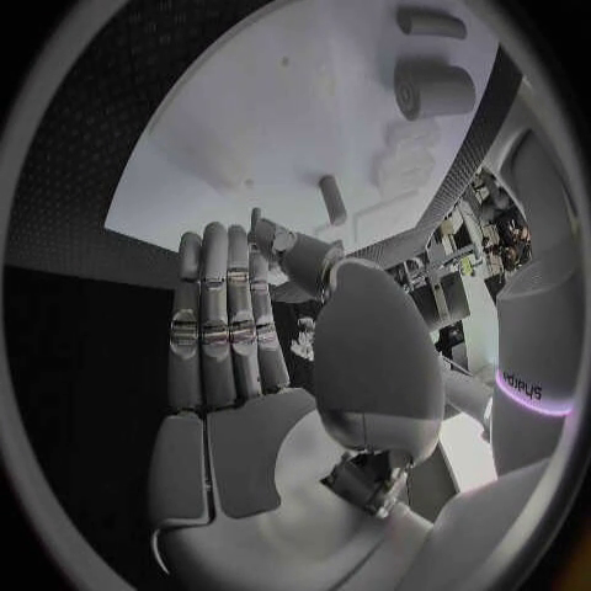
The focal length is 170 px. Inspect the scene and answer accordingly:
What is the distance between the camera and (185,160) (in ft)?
0.29

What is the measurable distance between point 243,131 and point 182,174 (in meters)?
0.05

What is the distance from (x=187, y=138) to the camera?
7.7cm

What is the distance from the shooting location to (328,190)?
0.441 feet

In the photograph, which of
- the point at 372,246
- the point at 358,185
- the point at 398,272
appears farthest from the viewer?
the point at 398,272

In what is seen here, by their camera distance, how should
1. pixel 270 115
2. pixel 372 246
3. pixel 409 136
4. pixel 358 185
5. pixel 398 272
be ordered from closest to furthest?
pixel 270 115, pixel 409 136, pixel 358 185, pixel 372 246, pixel 398 272

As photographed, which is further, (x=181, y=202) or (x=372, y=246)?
(x=372, y=246)

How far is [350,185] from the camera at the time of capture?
0.17 meters

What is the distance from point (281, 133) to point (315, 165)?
0.150ft

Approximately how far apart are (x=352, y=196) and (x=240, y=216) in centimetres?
13.6

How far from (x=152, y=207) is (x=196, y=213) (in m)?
0.04

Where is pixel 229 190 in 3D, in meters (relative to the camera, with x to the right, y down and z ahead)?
(-0.055, -0.075, 0.132)

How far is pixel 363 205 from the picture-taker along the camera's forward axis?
0.679 ft

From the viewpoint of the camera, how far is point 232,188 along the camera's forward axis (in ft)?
0.43

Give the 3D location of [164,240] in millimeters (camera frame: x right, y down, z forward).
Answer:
(-146, -50, 155)

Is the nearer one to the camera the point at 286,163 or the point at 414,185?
the point at 286,163

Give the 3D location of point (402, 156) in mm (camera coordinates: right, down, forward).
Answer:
(121, -119, 133)

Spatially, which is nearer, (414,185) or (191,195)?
(191,195)

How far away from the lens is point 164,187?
3.96 inches

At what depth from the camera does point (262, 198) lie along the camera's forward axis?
155 mm

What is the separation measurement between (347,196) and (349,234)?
0.350 ft

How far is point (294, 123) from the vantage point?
0.306 ft

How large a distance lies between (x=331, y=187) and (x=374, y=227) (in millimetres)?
190
